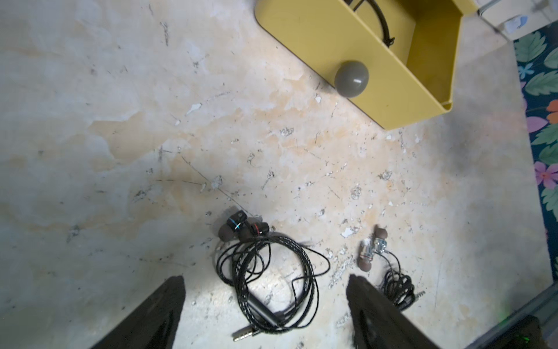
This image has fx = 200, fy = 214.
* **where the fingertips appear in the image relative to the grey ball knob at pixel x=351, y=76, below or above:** below
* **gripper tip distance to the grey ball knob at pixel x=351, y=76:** 0.165 metres
